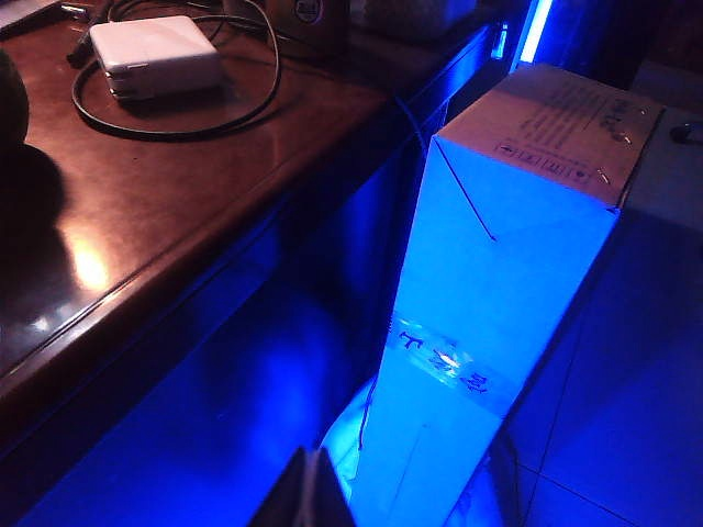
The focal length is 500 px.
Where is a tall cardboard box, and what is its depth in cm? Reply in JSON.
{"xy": [523, 192], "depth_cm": 29.2}
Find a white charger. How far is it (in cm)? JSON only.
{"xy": [149, 57], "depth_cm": 35.5}
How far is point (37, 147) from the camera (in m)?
0.313
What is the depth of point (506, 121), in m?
0.325
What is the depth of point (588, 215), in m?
0.276
